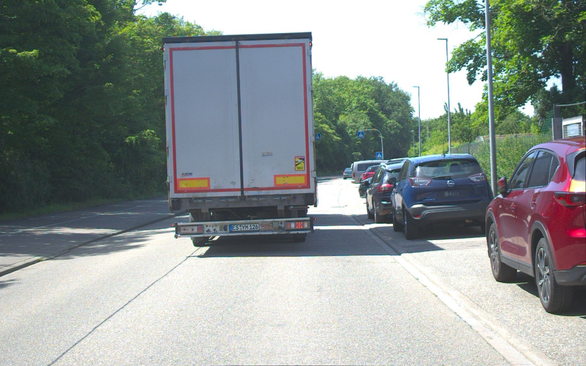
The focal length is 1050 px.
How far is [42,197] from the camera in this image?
128ft

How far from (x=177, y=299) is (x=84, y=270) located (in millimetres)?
5104

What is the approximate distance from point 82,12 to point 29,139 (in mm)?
8901

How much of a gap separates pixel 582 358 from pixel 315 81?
1018 centimetres

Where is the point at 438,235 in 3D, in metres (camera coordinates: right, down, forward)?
(2.87, 1.09, 20.35)

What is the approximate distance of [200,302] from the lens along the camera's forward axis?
11608 mm

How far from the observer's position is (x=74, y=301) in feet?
41.1

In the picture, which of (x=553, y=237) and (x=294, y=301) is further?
(x=294, y=301)

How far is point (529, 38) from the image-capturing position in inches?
1233

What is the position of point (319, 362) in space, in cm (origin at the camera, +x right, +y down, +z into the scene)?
(22, 141, 807)

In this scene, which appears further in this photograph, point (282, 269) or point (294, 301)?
point (282, 269)

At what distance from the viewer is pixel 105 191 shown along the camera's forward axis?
47567mm

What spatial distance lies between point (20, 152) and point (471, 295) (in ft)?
92.2

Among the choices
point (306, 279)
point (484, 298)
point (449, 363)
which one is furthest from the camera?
point (306, 279)

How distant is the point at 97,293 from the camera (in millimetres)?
13240

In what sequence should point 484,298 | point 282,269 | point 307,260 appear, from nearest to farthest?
point 484,298, point 282,269, point 307,260

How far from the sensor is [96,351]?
8.77m

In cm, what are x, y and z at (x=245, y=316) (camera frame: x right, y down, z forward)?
(-46, 137, 1053)

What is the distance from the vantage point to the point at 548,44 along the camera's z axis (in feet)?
103

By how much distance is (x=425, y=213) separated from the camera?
64.4 ft

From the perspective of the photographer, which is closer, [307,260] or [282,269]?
[282,269]

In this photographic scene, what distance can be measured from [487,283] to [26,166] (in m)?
26.8

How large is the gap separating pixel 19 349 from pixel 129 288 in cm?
437
